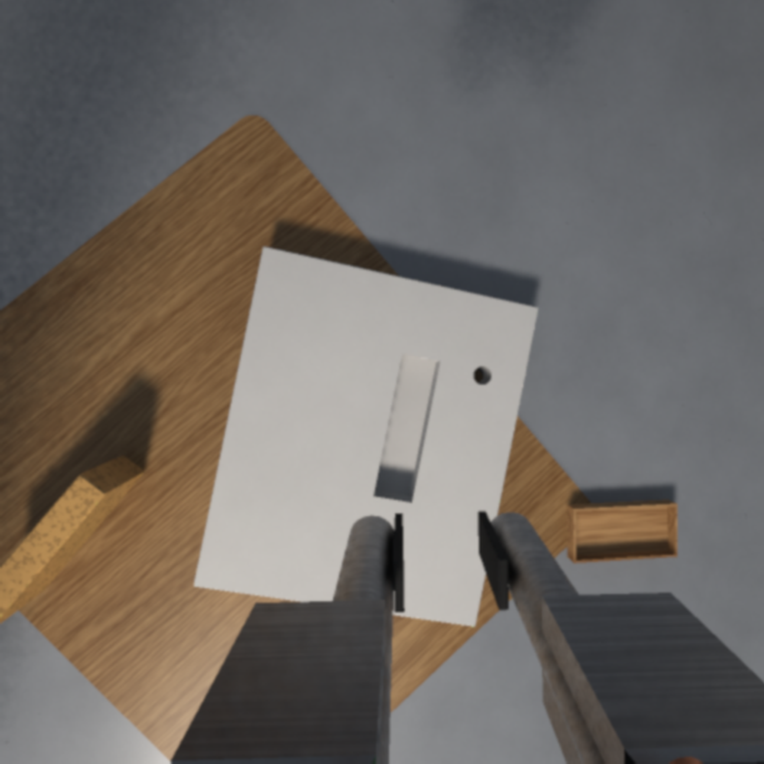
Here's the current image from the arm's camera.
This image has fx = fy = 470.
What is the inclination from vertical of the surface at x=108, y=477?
0 degrees.

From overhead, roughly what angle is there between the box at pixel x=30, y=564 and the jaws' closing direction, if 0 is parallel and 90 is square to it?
49 degrees.

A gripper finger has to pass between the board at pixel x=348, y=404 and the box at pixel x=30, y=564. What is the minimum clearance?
5 cm.

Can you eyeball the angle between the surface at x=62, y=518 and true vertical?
90 degrees.

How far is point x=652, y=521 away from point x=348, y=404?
23 cm.

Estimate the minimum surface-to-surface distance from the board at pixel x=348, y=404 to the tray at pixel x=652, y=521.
6 cm.

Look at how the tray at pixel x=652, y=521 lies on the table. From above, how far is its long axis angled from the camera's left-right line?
1 degree.

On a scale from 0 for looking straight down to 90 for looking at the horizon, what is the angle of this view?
5 degrees.

